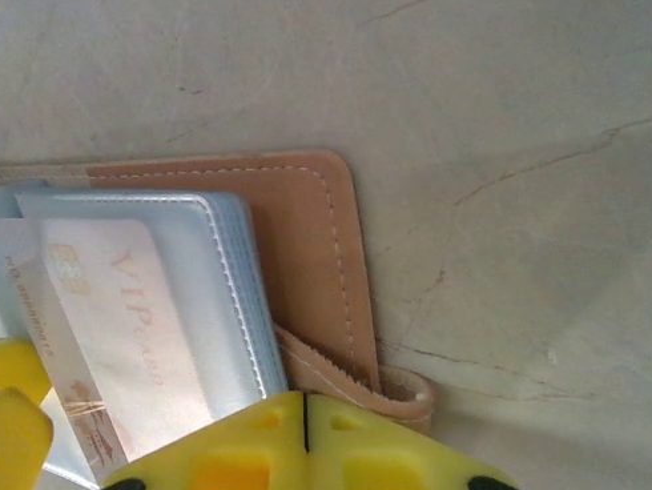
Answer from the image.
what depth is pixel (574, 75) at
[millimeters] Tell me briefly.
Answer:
Relative to the camera, pixel (574, 75) sits at a depth of 65 millimeters.
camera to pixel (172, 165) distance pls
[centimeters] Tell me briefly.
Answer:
The distance between the lens and pixel (172, 165) is 9.9 centimeters.
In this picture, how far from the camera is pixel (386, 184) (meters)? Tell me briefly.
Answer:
Relative to the camera, pixel (386, 184) sits at a depth of 0.082 meters.
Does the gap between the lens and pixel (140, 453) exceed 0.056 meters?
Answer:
Yes.
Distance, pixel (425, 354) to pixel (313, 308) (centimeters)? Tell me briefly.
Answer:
The real-world distance between pixel (425, 354) and pixel (313, 308) is approximately 2.1 centimeters.
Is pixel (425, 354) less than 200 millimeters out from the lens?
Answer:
Yes.
